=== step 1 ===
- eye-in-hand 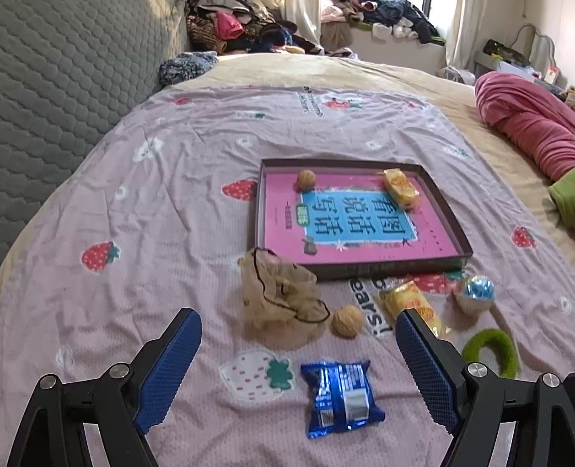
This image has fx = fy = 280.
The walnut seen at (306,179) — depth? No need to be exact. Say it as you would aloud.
forty-six centimetres

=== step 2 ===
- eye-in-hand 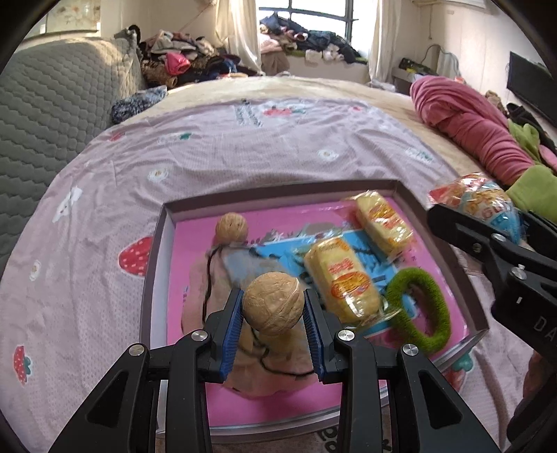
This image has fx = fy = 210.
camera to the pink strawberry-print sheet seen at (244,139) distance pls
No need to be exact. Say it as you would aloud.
thirty-six centimetres

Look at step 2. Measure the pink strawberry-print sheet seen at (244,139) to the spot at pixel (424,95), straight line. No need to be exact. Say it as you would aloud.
seventy-three centimetres

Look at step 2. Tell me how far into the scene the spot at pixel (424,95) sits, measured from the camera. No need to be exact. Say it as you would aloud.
fifty-two centimetres

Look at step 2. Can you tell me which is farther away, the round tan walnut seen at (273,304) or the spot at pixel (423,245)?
the spot at pixel (423,245)

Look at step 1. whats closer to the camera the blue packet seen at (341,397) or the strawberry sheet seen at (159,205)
the blue packet

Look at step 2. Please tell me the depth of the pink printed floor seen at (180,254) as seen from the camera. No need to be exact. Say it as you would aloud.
twenty-one centimetres

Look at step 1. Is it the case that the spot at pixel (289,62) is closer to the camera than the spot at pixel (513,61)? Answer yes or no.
yes

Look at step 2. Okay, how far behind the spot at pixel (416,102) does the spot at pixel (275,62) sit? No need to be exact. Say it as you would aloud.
one hundred eighteen centimetres

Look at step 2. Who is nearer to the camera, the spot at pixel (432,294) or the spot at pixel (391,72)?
the spot at pixel (432,294)

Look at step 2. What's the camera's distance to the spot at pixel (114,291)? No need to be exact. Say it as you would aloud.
eighteen centimetres

